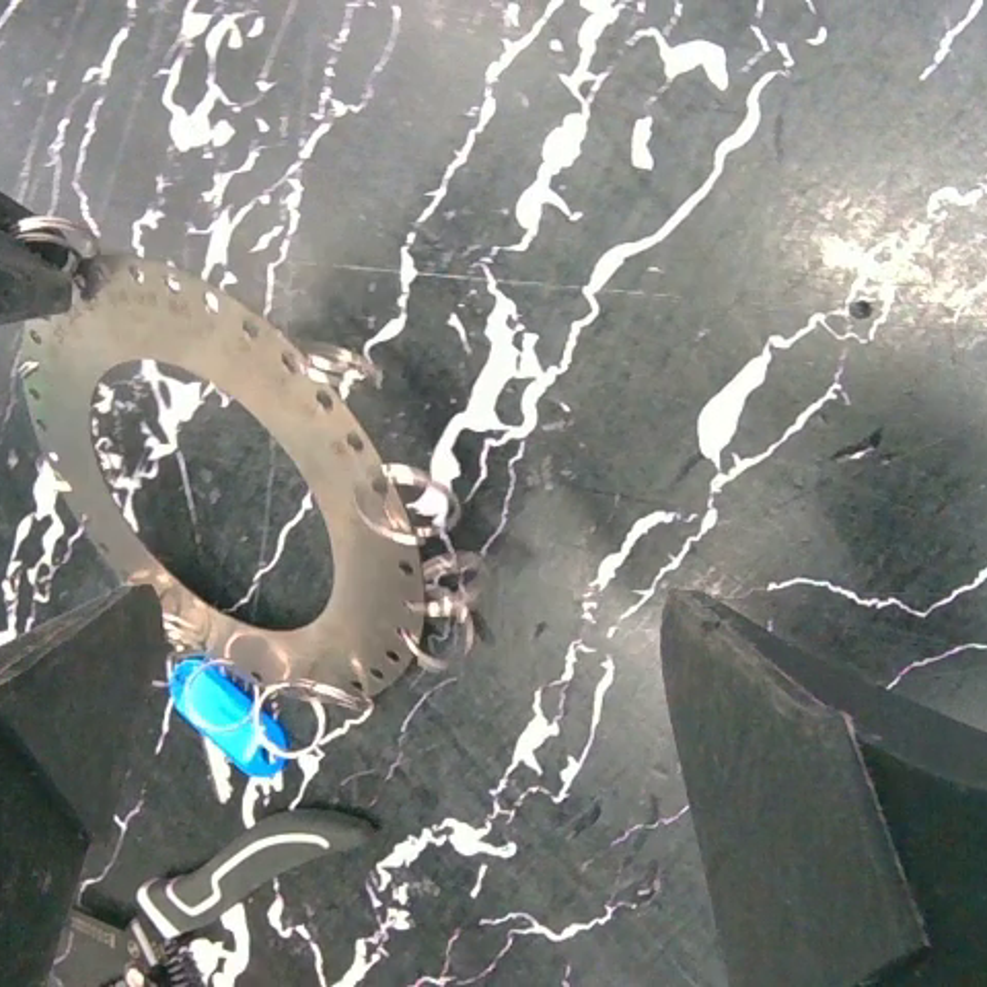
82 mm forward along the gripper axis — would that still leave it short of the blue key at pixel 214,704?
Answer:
no
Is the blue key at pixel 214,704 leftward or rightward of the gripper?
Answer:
left
